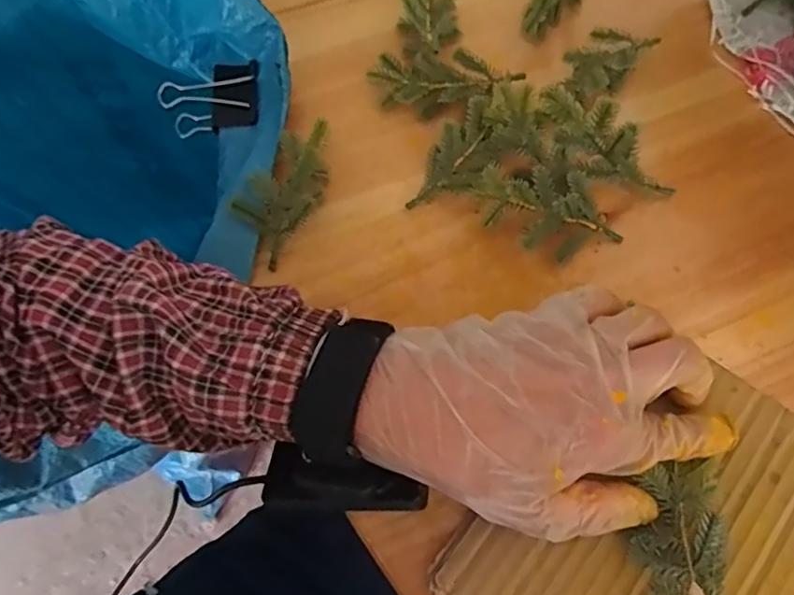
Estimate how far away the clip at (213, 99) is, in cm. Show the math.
Edge pixels: (157, 102), (258, 84)
True size ≈ 6.7 cm
Size in pixels = √((258 − 157)² + (102 − 84)²) = 103 px
Focal length ≈ 590 px
Distance = focal length × true size / size in pixels = 590 × 6.7 / 103 = 38.4 cm
